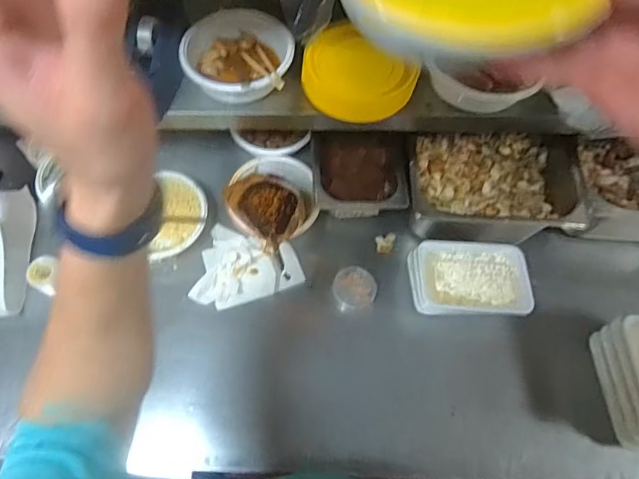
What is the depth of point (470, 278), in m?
0.740
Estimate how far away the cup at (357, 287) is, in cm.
81.0
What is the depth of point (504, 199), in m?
0.760
